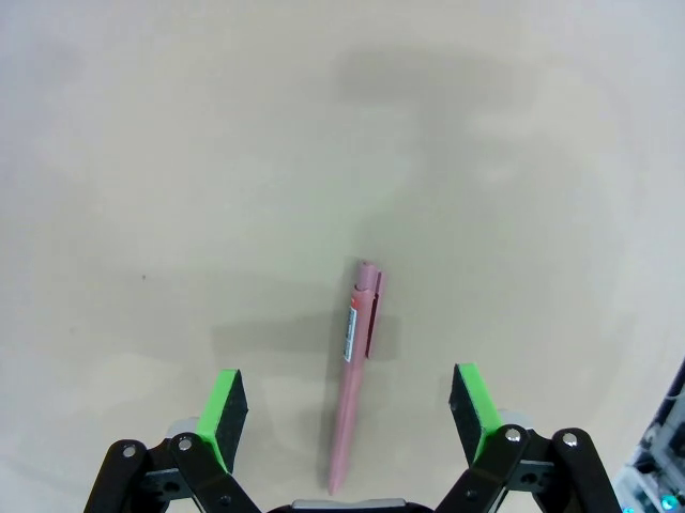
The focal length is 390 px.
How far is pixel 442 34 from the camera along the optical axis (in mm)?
131

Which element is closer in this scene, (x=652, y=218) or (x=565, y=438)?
(x=565, y=438)

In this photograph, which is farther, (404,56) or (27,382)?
(27,382)

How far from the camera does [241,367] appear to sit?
17.5 cm

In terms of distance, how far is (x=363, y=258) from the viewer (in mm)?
160

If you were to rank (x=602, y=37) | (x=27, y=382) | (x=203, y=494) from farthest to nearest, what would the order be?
(x=27, y=382), (x=602, y=37), (x=203, y=494)

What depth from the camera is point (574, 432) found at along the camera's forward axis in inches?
3.87

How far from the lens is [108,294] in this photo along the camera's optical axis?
0.162m

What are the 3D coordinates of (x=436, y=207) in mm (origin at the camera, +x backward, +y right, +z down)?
(-154, 37, -24)

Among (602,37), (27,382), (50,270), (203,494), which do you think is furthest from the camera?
(27,382)

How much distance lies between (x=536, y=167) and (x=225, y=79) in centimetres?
13.3

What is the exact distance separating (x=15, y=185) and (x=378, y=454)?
0.787ft

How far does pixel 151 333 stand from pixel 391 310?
0.113 m

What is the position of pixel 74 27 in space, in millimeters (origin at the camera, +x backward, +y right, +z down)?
(-119, -121, -108)

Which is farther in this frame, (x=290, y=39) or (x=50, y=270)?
(x=50, y=270)

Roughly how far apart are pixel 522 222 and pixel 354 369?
99 millimetres

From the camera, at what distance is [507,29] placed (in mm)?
129

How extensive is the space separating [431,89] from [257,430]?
0.181 m

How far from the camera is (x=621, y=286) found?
6.67 inches

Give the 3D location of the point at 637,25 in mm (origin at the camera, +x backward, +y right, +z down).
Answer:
(-124, 146, -121)

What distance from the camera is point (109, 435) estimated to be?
19.1cm

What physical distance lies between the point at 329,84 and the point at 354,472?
7.80 inches

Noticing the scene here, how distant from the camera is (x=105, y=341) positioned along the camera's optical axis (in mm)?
170
